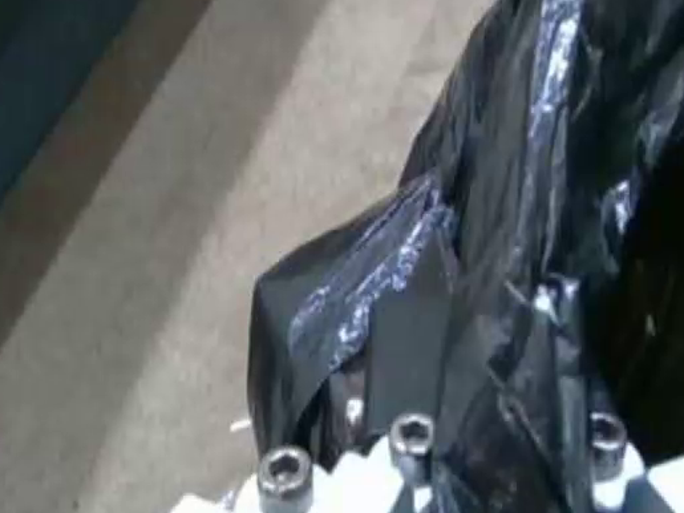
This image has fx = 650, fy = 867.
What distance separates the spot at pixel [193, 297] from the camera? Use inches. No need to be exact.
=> 26 inches, roughly.
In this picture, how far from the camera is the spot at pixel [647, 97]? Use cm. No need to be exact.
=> The camera is 11 centimeters from the spot at pixel [647, 97].
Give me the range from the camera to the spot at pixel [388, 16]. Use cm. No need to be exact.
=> Its depth is about 84 centimeters.
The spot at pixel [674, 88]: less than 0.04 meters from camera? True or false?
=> False.
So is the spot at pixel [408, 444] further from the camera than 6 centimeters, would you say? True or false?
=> True.
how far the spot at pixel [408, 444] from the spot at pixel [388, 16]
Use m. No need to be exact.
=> Best guess: 0.79 meters.
